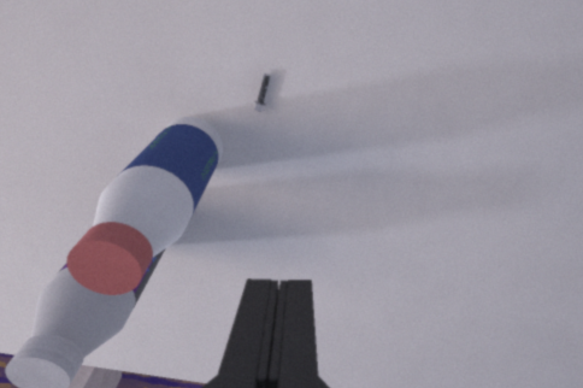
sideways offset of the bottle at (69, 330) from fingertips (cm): left by 11.7
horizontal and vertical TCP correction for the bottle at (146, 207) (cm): left by 6.6, then up by 1.1
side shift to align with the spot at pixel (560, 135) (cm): right by 19.8
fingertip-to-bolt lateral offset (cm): left by 2.2
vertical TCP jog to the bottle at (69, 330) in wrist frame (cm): down by 5.9
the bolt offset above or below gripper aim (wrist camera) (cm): up by 4.0
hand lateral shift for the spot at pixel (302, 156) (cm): right by 0.4
